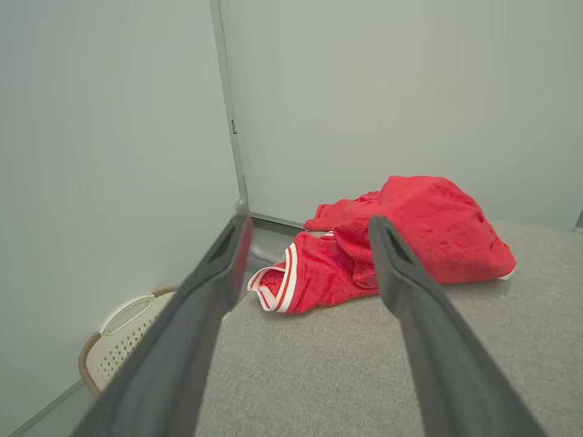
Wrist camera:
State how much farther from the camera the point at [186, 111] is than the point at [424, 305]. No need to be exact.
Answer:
About 54 cm
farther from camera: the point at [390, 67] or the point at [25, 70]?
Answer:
The point at [390, 67]
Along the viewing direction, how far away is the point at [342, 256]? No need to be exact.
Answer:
About 35 cm
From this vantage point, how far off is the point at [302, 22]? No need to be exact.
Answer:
About 73 cm
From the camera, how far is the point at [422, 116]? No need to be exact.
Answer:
About 70 cm
